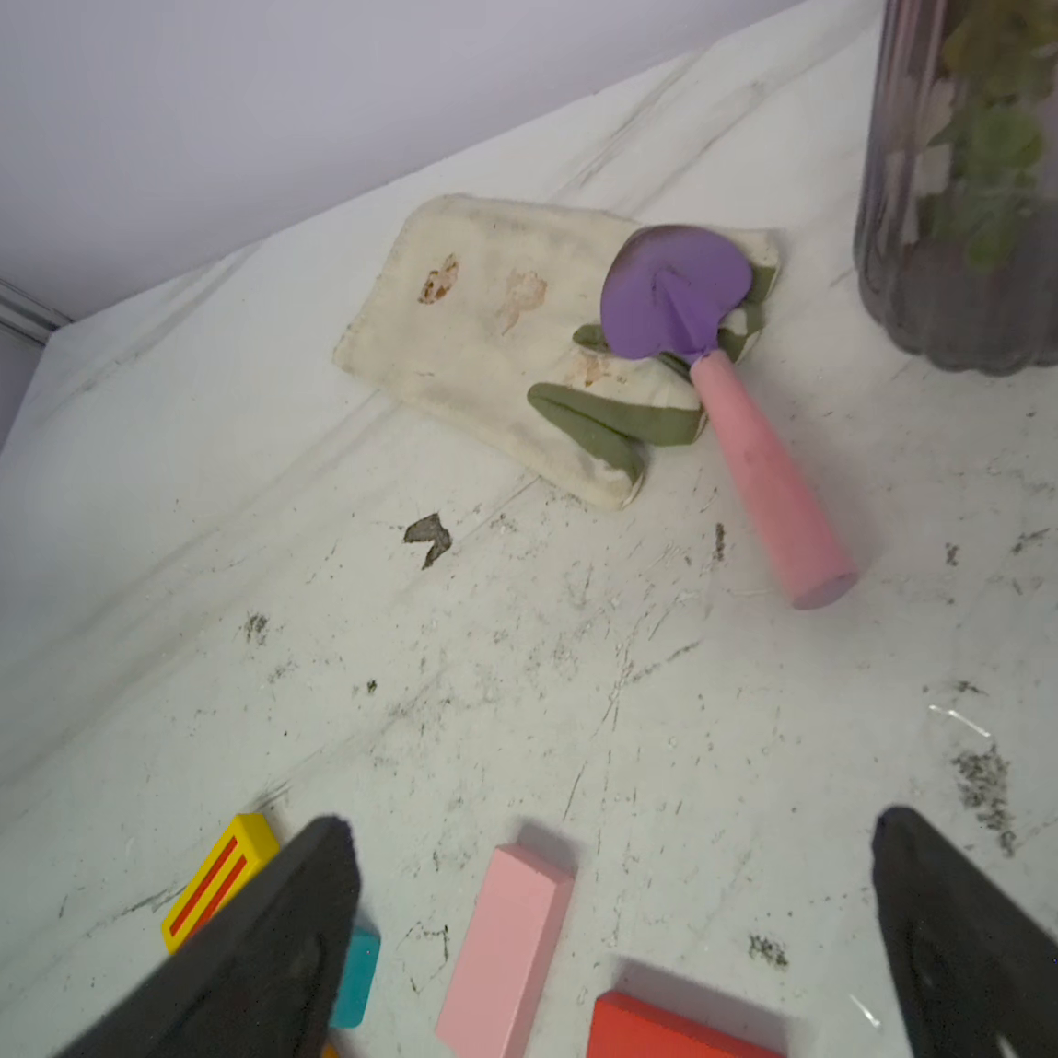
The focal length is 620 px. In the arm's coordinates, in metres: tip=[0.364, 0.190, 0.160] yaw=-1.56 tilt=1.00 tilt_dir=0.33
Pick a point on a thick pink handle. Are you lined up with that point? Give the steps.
Thick pink handle: pixel (816, 572)
Going straight down, the gripper lands at: (789, 825)
Error right in the picture ≈ 0.025 m
Error up in the picture ≈ 0.073 m
Picture right, in the arm's axes = (cos(yaw), sin(yaw)) = (cos(-1.56), sin(-1.56)) = (0.011, -1.000)
Picture up, in the arm's axes = (-sin(yaw), cos(yaw)) = (1.000, 0.011)
Move = error right * picture right + error up * picture up = 0.025 * (0.011, -1.000) + 0.073 * (1.000, 0.011) = (0.073, -0.024) m
Target = tip + move = (0.364, 0.190) + (0.073, -0.024) = (0.437, 0.166) m
Distance to move = sqrt(0.073^2 + (-0.024)^2) = 0.077 m
Lined up (within 0.02 m)? 0.077 >= 0.02, so no
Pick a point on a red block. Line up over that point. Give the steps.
Red block: pixel (626, 1021)
Going straight down, the gripper lands at: (789, 825)
Error right in the picture ≈ -0.056 m
Error up in the picture ≈ -0.051 m
Picture right, in the arm's axes = (cos(yaw), sin(yaw)) = (cos(-1.56), sin(-1.56)) = (0.011, -1.000)
Picture up, in the arm's axes = (-sin(yaw), cos(yaw)) = (1.000, 0.011)
Move = error right * picture right + error up * picture up = -0.056 * (0.011, -1.000) + (-0.051) * (1.000, 0.011) = (-0.052, 0.055) m
Target = tip + move = (0.364, 0.190) + (-0.052, 0.055) = (0.312, 0.245) m
Distance to move = sqrt((-0.052)^2 + 0.055^2) = 0.076 m
Lined up before moving (within 0.02 m)? 0.076 >= 0.02, so no
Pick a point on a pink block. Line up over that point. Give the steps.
Pink block: pixel (521, 906)
Going straight down, the gripper lands at: (789, 825)
Error right in the picture ≈ -0.096 m
Error up in the picture ≈ -0.024 m
Picture right, in the arm's axes = (cos(yaw), sin(yaw)) = (cos(-1.56), sin(-1.56)) = (0.011, -1.000)
Picture up, in the arm's axes = (-sin(yaw), cos(yaw)) = (1.000, 0.011)
Move = error right * picture right + error up * picture up = -0.096 * (0.011, -1.000) + (-0.024) * (1.000, 0.011) = (-0.025, 0.096) m
Target = tip + move = (0.364, 0.190) + (-0.025, 0.096) = (0.339, 0.286) m
Distance to move = sqrt((-0.025)^2 + 0.096^2) = 0.099 m
Lined up before moving (within 0.02 m)? 0.099 >= 0.02, so no
